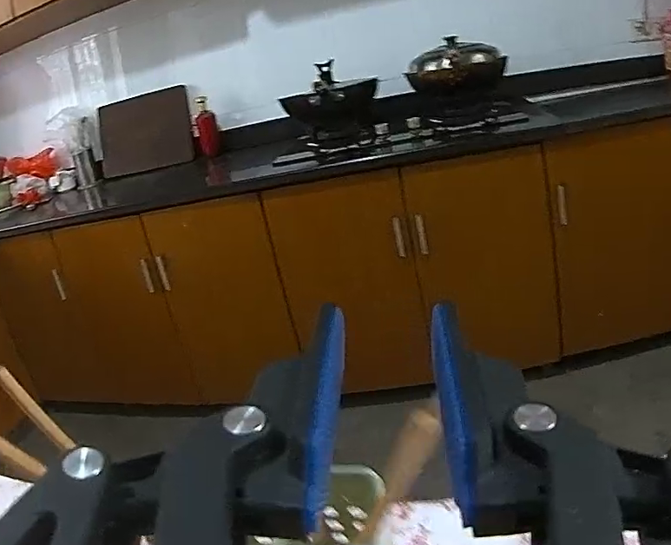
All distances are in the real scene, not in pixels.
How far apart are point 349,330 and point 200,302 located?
0.450 meters

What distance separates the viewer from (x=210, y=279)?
154.1 cm

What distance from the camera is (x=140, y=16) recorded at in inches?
72.60

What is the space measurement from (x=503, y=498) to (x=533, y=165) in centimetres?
134.9

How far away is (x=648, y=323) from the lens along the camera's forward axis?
141.4cm

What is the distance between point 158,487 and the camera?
74 mm

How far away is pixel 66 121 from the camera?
6.467ft

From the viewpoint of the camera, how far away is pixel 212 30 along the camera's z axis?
1.823m

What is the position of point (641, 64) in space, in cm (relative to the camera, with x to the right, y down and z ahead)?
(111.3, -73.1, 160.5)

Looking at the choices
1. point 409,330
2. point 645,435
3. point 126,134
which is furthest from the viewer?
point 126,134

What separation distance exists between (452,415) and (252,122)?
1950 millimetres

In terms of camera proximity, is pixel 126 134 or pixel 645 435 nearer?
pixel 645 435

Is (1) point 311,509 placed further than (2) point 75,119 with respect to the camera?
No

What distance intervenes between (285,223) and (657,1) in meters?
1.567

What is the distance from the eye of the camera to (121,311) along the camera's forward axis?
1.640 meters

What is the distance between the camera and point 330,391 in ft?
0.314

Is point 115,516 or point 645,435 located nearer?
point 115,516

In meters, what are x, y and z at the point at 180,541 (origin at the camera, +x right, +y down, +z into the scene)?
(-0.020, 0.035, 0.061)

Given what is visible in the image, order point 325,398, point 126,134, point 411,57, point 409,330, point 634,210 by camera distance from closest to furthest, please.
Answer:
point 325,398 < point 634,210 < point 409,330 < point 411,57 < point 126,134

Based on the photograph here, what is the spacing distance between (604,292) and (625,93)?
2.090ft

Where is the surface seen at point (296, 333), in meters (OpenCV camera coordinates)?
(-0.116, 0.181, 1.570)

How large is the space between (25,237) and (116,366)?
1.765 ft

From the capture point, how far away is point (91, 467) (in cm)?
7.2
